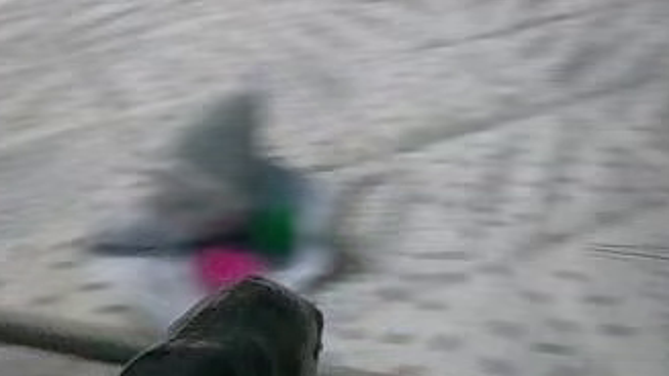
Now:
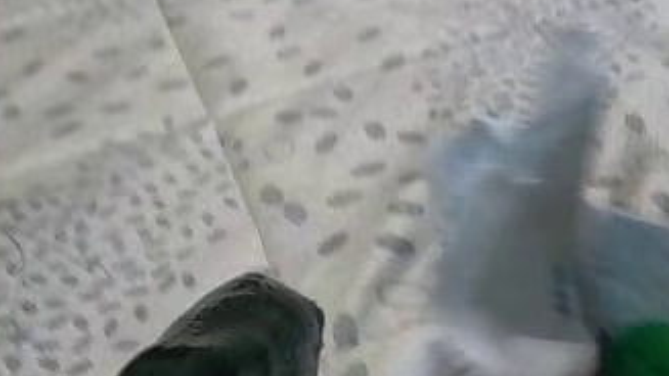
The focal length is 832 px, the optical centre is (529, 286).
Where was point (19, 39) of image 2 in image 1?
out of view
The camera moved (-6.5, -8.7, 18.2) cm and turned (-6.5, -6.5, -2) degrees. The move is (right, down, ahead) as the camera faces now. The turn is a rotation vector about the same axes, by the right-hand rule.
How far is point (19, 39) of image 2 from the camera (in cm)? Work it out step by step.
In image 1: out of view, so can't triangulate
Depth by eye ~ 26.9 cm
